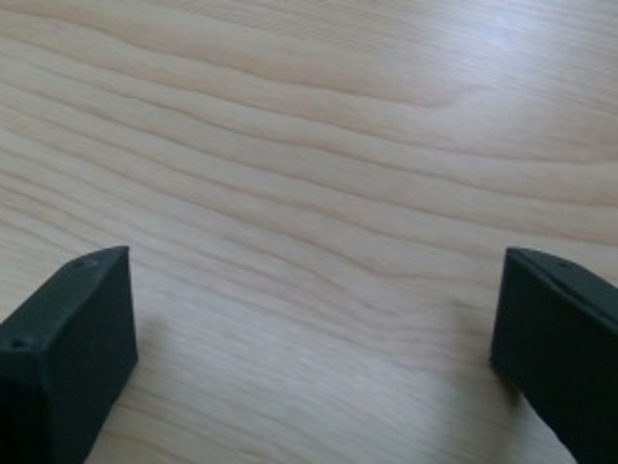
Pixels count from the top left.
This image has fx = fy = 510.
Prompt: Estimate the real-world distance between the spot at pixel [174, 101] and the spot at pixel [335, 134]. A rough figure will do.
Response: 4 centimetres

Prompt: Estimate the real-world distance between the spot at pixel [598, 359] and the spot at pixel [22, 345]. A rough figure will do.
Response: 7 centimetres

Prompt: Estimate the real-world distance between the spot at pixel [197, 324] and the spot at pixel [359, 55]. A rough figure will do.
Response: 9 centimetres

Prompt: What is the depth value of the spot at pixel [598, 359]? A rough figure will do.
Response: 7 centimetres

Prompt: Camera-wise, the spot at pixel [197, 324] or the spot at pixel [335, 134], which is closer?
Response: The spot at pixel [197, 324]

Prompt: Which is closer: the spot at pixel [174, 101], the spot at pixel [22, 345]?
Response: The spot at pixel [22, 345]

